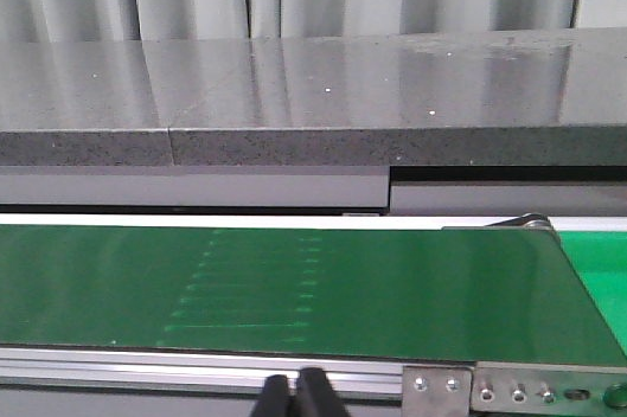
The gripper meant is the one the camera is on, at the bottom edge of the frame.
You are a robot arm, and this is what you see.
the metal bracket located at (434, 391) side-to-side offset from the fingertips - right by 6.8cm
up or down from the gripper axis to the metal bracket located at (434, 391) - down
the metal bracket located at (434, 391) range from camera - 28.3cm
